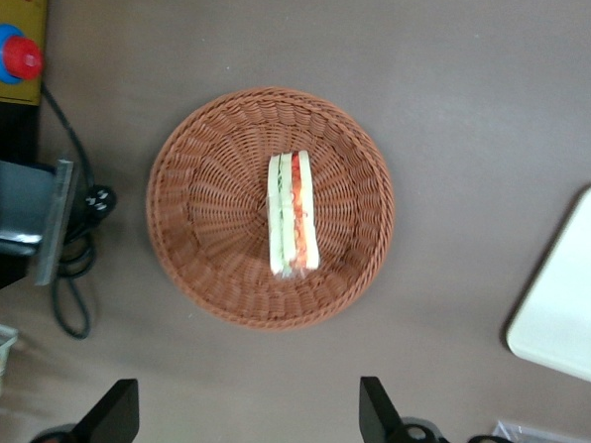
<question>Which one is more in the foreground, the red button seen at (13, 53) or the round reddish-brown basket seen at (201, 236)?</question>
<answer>the red button</answer>
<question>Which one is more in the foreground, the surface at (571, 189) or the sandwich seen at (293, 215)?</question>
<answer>the sandwich seen at (293, 215)</answer>
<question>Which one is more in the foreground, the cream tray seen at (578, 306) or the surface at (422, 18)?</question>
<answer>the surface at (422, 18)</answer>
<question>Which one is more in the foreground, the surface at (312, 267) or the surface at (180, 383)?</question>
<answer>the surface at (312, 267)</answer>
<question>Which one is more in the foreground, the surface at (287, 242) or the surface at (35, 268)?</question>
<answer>the surface at (287, 242)</answer>
